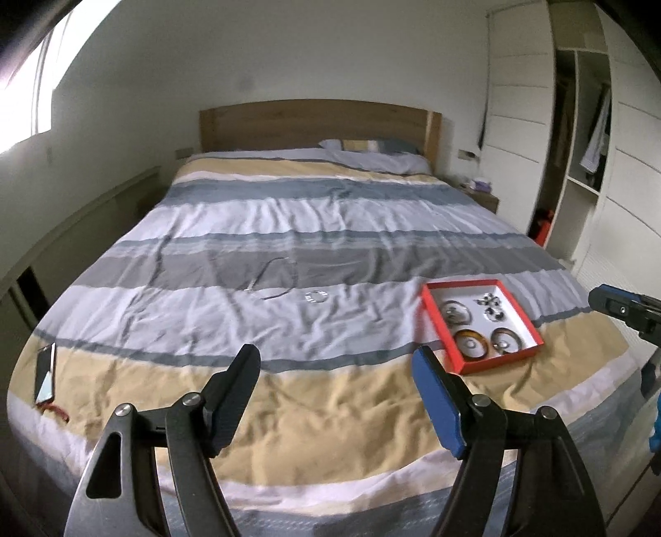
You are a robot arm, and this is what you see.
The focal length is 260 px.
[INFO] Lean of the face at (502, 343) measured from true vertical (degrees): 90
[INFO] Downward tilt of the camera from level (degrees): 34
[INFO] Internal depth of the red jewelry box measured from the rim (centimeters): 3.2
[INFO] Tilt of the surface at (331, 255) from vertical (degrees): 90
